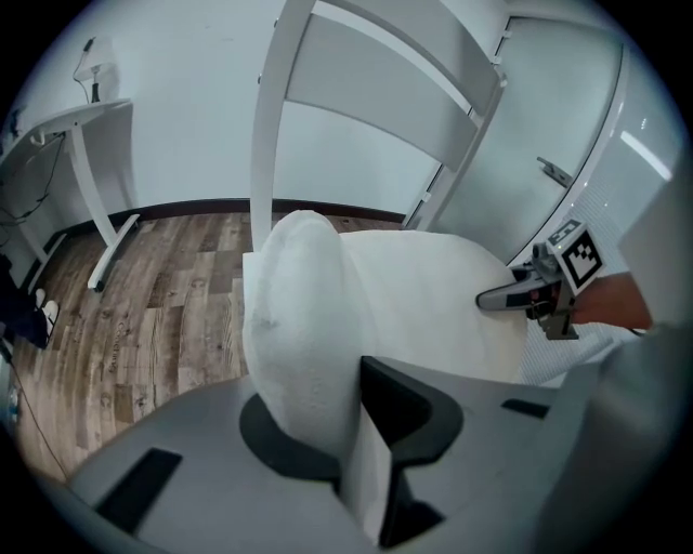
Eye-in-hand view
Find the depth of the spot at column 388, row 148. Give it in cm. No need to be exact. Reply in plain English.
The distance from the camera to the spot at column 388, row 148 comes out to 100 centimeters.
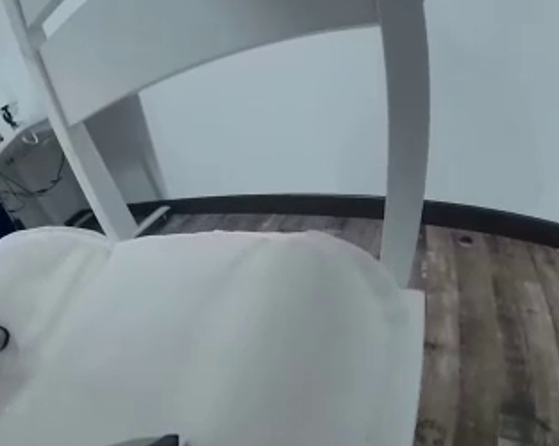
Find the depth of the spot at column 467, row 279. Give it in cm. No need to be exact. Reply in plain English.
The distance from the camera to the spot at column 467, row 279 comes out to 82 centimeters.
